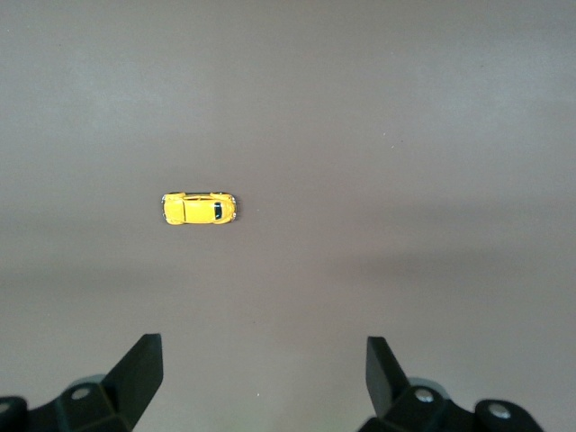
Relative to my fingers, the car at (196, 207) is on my left.
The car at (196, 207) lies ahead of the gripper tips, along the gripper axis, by 35 cm.
